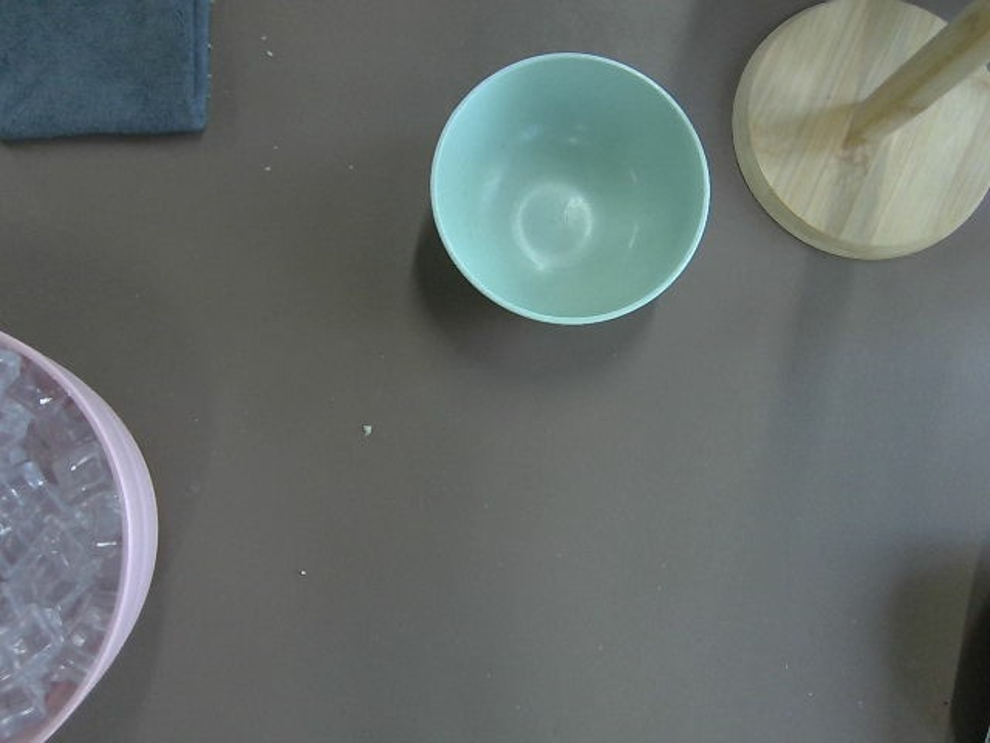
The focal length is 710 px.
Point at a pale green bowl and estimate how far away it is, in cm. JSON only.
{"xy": [571, 186], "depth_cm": 39.0}
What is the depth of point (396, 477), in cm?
38.7
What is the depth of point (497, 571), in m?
0.382
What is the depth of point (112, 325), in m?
0.392
